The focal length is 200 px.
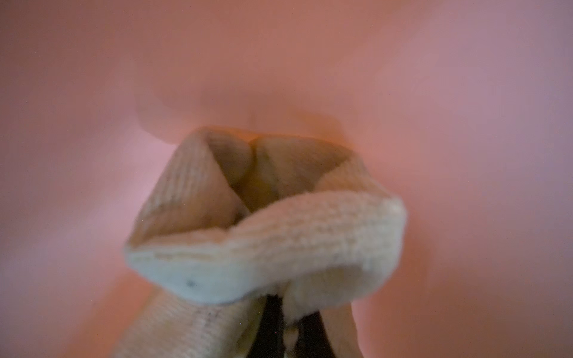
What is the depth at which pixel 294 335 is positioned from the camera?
0.208 ft

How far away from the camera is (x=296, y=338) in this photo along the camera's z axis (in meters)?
0.063

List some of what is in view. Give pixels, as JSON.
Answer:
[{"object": "pink inner wall", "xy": [278, 61]}, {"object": "bunched cloth", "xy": [278, 242]}]

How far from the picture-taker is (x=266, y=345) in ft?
0.186
